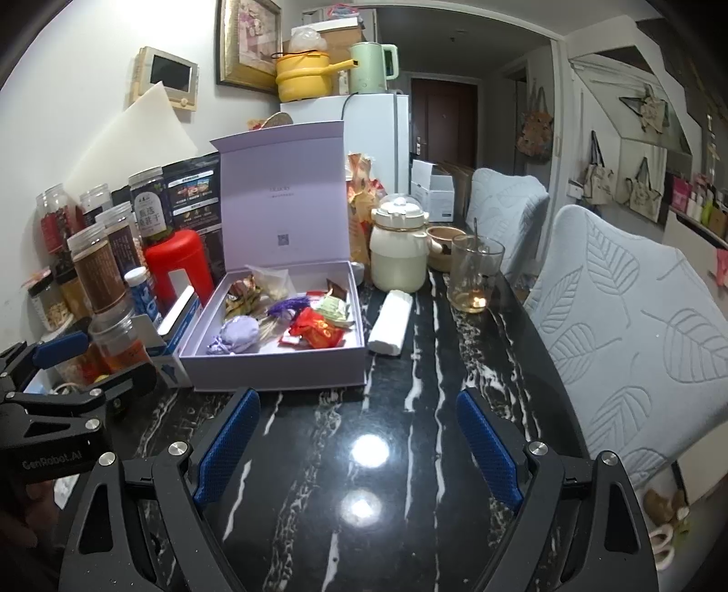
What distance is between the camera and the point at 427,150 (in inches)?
129.85

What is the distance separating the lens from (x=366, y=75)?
79.5 cm

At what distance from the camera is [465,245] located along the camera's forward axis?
1.385 ft

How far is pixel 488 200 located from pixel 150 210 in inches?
33.75

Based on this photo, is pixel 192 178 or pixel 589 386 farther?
pixel 192 178

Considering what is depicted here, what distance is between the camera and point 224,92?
624 mm

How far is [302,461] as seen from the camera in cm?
24.0

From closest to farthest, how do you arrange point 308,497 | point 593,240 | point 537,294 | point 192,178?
1. point 308,497
2. point 593,240
3. point 192,178
4. point 537,294

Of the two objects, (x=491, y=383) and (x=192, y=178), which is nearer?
(x=491, y=383)

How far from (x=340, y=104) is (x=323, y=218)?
75.7 centimetres

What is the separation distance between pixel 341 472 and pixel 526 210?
57.0 centimetres

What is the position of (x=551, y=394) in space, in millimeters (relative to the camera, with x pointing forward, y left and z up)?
(284, -245, -106)

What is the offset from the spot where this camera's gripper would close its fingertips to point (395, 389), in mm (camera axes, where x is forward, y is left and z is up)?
(184, -42, -54)

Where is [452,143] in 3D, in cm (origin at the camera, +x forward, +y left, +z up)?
(317.2, -127.6, 227.1)

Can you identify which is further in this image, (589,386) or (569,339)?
(569,339)

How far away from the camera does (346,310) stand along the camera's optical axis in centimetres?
41.5

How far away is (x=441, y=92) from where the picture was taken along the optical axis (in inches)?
109.04

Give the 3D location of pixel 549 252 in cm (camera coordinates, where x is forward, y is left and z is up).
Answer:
(41.6, -34.8, 10.6)

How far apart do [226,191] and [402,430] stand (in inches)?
18.09

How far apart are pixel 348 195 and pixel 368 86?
2.463ft

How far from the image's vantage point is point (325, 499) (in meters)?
0.21

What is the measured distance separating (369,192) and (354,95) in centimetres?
73.9

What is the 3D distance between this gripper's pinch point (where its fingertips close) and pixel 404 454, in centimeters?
15.9

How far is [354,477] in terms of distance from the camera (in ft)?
0.74

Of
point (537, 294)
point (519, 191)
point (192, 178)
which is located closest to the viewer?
point (192, 178)

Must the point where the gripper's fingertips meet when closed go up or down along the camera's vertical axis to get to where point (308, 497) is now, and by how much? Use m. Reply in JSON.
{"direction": "down", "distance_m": 0.130}

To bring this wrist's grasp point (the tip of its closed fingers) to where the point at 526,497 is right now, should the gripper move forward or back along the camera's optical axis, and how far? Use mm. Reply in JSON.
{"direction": "back", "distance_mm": 76}
